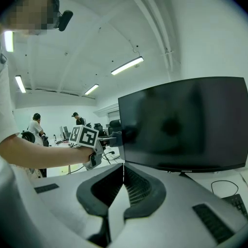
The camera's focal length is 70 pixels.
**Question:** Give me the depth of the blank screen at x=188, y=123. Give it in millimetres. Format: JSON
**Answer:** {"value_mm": 207}

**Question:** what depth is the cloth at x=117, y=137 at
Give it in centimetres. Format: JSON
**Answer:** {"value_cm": 34.9}

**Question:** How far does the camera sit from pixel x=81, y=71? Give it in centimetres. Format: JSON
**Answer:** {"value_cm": 242.7}

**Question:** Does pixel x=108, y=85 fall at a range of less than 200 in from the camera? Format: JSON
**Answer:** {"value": true}

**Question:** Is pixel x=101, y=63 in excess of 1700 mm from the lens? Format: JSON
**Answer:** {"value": true}

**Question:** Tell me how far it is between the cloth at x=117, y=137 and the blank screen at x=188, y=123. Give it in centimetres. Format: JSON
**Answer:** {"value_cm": 30.5}

